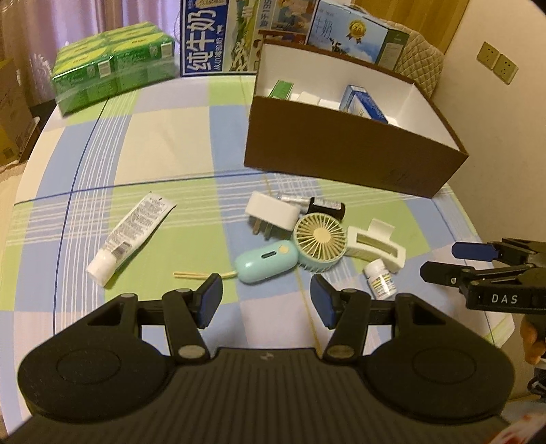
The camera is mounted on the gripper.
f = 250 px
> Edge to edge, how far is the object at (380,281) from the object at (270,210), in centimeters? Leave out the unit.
10.0
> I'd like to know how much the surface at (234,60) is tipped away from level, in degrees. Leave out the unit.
89
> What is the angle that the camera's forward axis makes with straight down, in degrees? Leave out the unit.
34
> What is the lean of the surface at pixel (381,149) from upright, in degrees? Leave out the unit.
1
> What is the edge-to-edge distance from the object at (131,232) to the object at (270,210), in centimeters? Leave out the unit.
9.3
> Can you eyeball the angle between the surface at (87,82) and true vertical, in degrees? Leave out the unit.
0
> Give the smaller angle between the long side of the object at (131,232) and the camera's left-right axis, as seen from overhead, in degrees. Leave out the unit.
67
